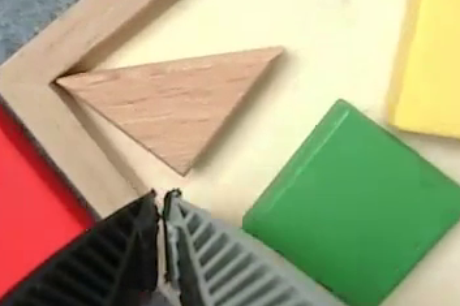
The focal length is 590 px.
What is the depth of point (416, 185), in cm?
12.3
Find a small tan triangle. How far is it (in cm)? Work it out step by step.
Position in the image: (171, 106)
Endpoints: (168, 61), (183, 173)
Apparent size = sqrt((183 - 168)^2 + (173 - 61)^2) = 113 px
True size: about 2.5 cm
Depth = focal length * true size / apparent size = 590 * 2.5 / 113 = 13.1 cm
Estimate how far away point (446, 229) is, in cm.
12.5
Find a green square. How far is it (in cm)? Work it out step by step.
Position in the image: (356, 208)
Endpoints: (290, 160), (420, 259)
Apparent size = sqrt((420 - 290)^2 + (259 - 160)^2) = 163 px
True size: about 3.5 cm
Depth = focal length * true size / apparent size = 590 * 3.5 / 163 = 12.7 cm
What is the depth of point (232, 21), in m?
0.128
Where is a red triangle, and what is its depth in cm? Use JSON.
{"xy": [12, 212], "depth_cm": 13.6}
